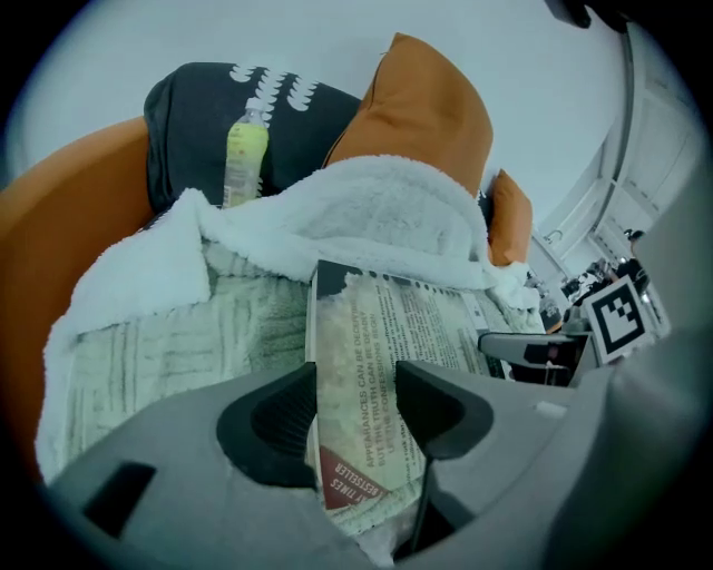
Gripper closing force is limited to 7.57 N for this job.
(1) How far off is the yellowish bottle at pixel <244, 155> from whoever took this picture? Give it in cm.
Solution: 18.8 centimetres.
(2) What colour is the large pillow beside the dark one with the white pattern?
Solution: Orange-brown
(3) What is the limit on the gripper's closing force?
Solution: 7.57 N
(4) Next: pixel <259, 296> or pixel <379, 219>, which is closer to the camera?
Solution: Pixel <259, 296>.
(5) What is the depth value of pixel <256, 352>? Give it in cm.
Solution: 12.2 centimetres.
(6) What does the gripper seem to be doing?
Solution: Picking up or placing a book
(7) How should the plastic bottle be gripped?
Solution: Hold it gently around the middle and keep it upright so it isn't crushed.
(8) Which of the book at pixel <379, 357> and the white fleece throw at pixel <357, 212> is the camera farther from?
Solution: The white fleece throw.
